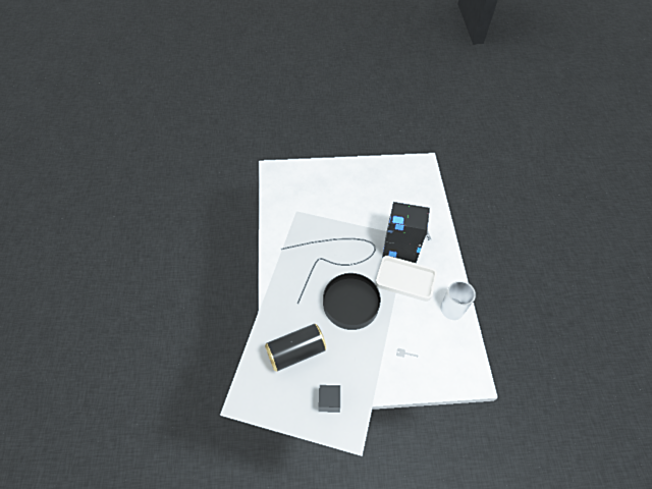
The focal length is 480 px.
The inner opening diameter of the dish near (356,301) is 13.1 centimeters.
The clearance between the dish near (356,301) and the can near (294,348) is 4.0 centimeters.
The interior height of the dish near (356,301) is 2.6 centimeters.
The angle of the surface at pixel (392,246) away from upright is 0 deg.
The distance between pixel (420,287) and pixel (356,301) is 16.2 centimeters.
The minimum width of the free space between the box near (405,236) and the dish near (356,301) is 8.5 centimeters.
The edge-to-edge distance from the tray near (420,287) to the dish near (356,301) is 1.2 centimeters.
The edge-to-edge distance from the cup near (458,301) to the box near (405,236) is 11.3 centimeters.
